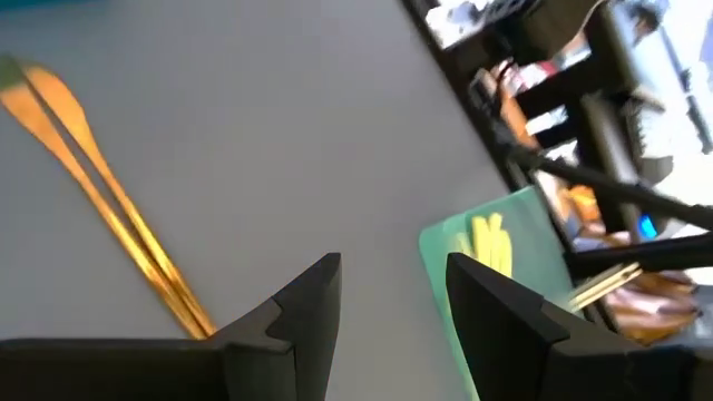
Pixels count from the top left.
The camera's distance to the spot at pixel column 673, row 93 is greater than its distance to the spot at pixel column 567, row 130 by 7.0 in.
Behind the spot at pixel column 408, row 331, at a greater camera distance, sits the spot at pixel column 676, row 286, by 30.8 in.
In the comparison between the spot at pixel column 670, row 111 and the spot at pixel column 587, row 373, the closer to the camera is the spot at pixel column 587, row 373.
